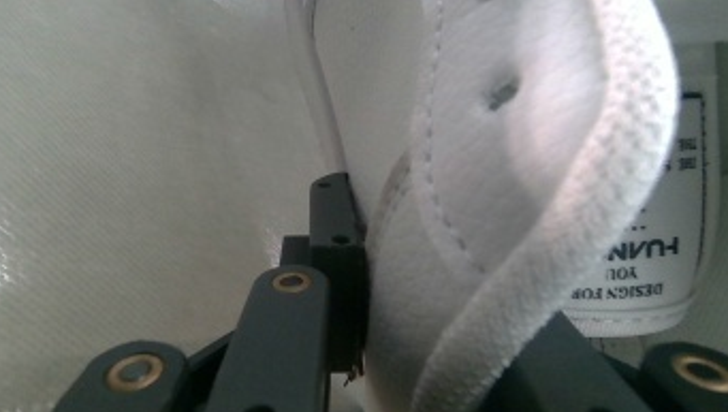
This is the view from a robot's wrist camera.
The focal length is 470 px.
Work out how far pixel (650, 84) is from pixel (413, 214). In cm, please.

3.4 centimeters.

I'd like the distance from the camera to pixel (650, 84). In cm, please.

5.3 centimeters.

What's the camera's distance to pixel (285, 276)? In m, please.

0.079 meters.

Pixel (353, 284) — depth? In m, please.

0.088 meters.

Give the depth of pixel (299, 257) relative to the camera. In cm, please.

9.6 centimeters.

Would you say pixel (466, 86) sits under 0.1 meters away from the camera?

Yep.

